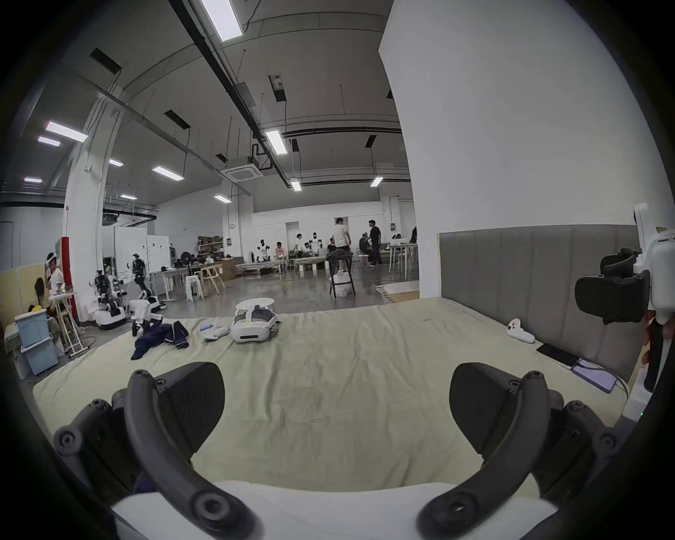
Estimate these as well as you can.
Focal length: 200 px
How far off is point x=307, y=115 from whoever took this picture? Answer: Somewhere near 4562 mm.
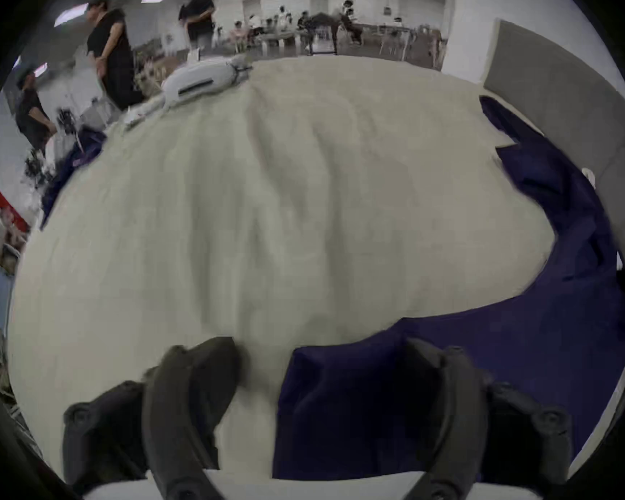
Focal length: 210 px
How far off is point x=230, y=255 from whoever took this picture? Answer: Somewhere near 129 mm.
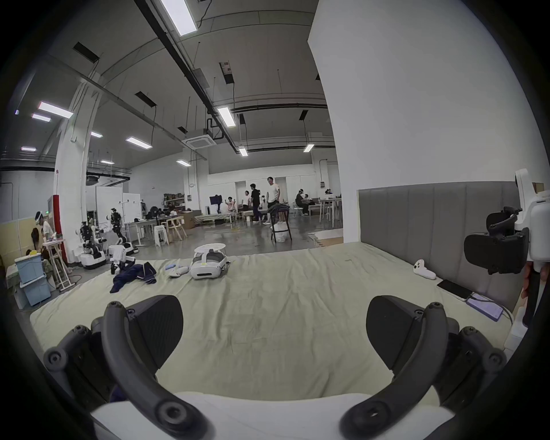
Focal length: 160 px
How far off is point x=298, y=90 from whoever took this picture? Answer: Somewhere near 4497 mm.
